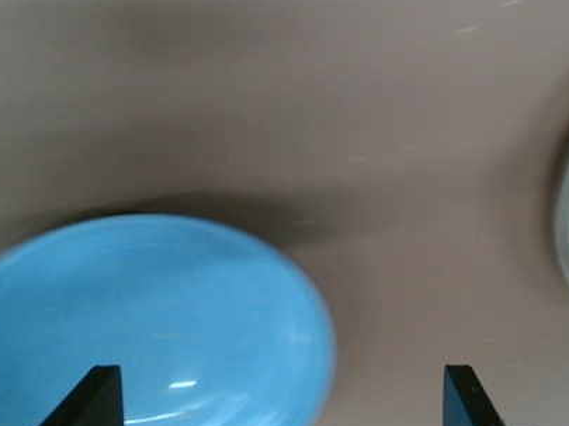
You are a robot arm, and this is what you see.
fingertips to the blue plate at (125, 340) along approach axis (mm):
129
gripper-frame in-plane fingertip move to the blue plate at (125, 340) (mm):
left by 96, down by 42
